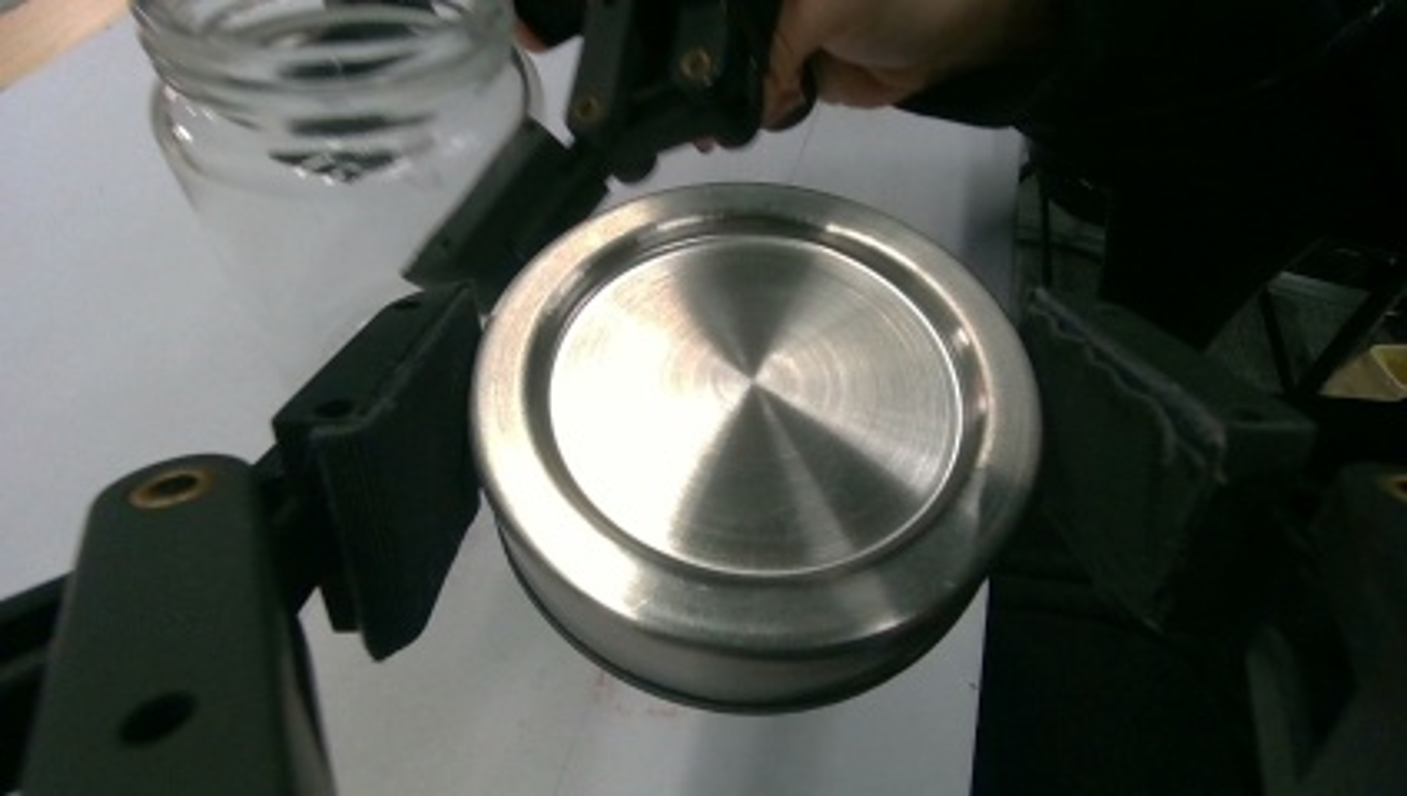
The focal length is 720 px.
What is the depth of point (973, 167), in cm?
36.6
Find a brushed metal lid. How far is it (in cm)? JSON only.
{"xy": [758, 426], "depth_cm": 8.3}
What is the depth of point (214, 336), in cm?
27.9
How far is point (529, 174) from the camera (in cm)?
13.4
